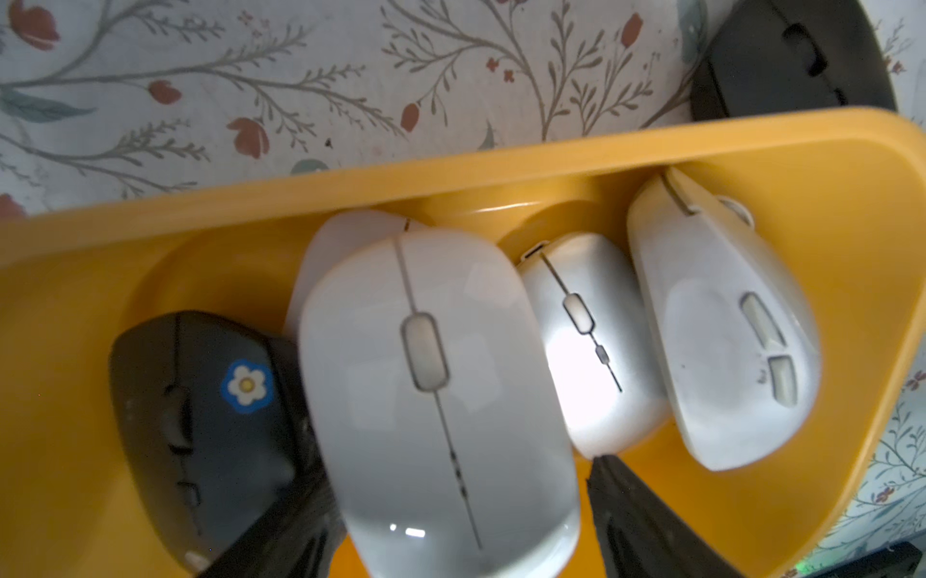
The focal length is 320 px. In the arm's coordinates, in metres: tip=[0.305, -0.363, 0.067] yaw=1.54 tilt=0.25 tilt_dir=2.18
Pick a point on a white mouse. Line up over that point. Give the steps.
White mouse: pixel (731, 318)
Where the gripper would land: (437, 372)
Offset right in the image ≈ 0.073 m
Offset up in the image ≈ 0.043 m
Image right, in the arm's axes = (cos(yaw), sin(yaw)) = (cos(1.54), sin(1.54)) = (0.031, 1.000)
Image up, in the arm's axes = (-sin(yaw), cos(yaw)) = (-1.000, 0.031)
Move = offset right · image right + offset up · image up = 0.073 · (0.031, 1.000) + 0.043 · (-1.000, 0.031) = (-0.041, 0.074) m
Goal = tip + move = (0.305, -0.363) + (-0.041, 0.074) = (0.264, -0.289) m
Length of the move = √((-0.041)² + 0.074²) = 0.085 m
Lined up before the move (within 0.02 m)? 0.085 ≥ 0.02, so no
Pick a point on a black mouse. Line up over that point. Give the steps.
Black mouse: pixel (792, 55)
Where the gripper would land: (437, 372)
Offset right in the image ≈ 0.117 m
Offset up in the image ≈ 0.112 m
Image right, in the arm's axes = (cos(yaw), sin(yaw)) = (cos(1.54), sin(1.54)) = (0.031, 1.000)
Image up, in the arm's axes = (-sin(yaw), cos(yaw)) = (-1.000, 0.031)
Move = offset right · image right + offset up · image up = 0.117 · (0.031, 1.000) + 0.112 · (-1.000, 0.031) = (-0.108, 0.120) m
Goal = tip + move = (0.305, -0.363) + (-0.108, 0.120) = (0.197, -0.243) m
Length of the move = √((-0.108)² + 0.120²) = 0.161 m
Lined up before the move (within 0.02 m)? 0.161 ≥ 0.02, so no
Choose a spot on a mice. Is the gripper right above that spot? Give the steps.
Mice: pixel (577, 271)
Where the gripper would land: (437, 372)
Offset right in the image ≈ 0.050 m
Offset up in the image ≈ 0.046 m
Image right, in the arm's axes = (cos(yaw), sin(yaw)) = (cos(1.54), sin(1.54)) = (0.031, 1.000)
Image up, in the arm's axes = (-sin(yaw), cos(yaw)) = (-1.000, 0.031)
Move = offset right · image right + offset up · image up = 0.050 · (0.031, 1.000) + 0.046 · (-1.000, 0.031) = (-0.044, 0.051) m
Goal = tip + move = (0.305, -0.363) + (-0.044, 0.051) = (0.261, -0.312) m
Length of the move = √((-0.044)² + 0.051²) = 0.067 m
Lined up (within 0.02 m)? 0.067 ≥ 0.02, so no
